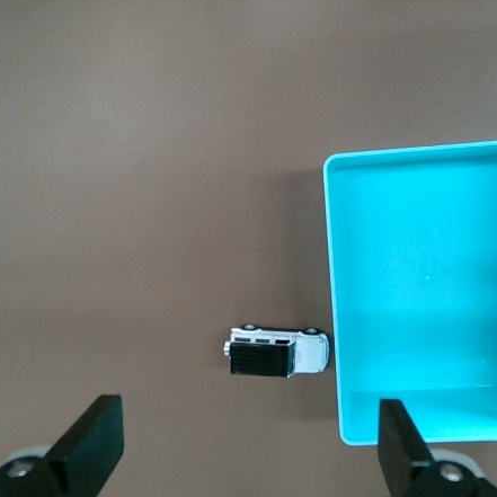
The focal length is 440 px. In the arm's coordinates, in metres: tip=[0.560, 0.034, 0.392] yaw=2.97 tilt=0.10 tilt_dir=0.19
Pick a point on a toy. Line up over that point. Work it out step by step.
Toy: at (280, 352)
Spot straight below the gripper: (300, 247)
Error right in the image: about -0.023 m
Error up in the image: about -0.121 m
Image right, in the arm's axes = (cos(yaw), sin(yaw)) = (cos(2.97), sin(2.97)) = (-0.985, 0.171)
Image up, in the arm's axes = (-sin(yaw), cos(yaw)) = (-0.171, -0.985)
Move = error right * image right + error up * image up = -0.023 * (-0.985, 0.171) + (-0.121) * (-0.171, -0.985) = (0.043, 0.115) m
Target = tip + move = (0.560, 0.034) + (0.043, 0.115) = (0.603, 0.149) m
Distance to move = sqrt(0.043^2 + 0.115^2) = 0.123 m
Lined up before moving (within 0.02 m)? 0.123 >= 0.02, so no
